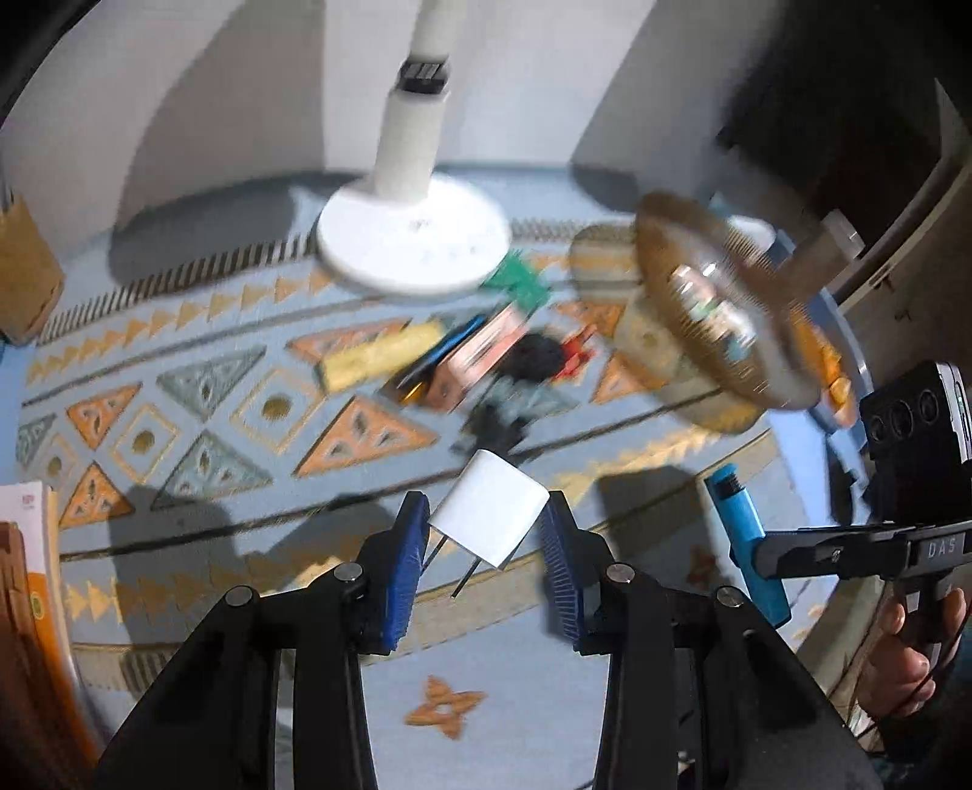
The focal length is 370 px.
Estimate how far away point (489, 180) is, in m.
0.353
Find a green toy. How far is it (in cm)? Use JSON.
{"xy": [517, 283], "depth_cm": 27.5}
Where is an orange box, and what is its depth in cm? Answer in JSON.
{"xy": [480, 359], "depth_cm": 19.8}
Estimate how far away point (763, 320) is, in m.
0.368
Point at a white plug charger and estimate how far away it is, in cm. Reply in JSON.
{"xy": [489, 517], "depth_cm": 10.0}
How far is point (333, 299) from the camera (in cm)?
24.2
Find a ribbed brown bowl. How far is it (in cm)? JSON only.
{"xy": [717, 322], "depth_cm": 32.3}
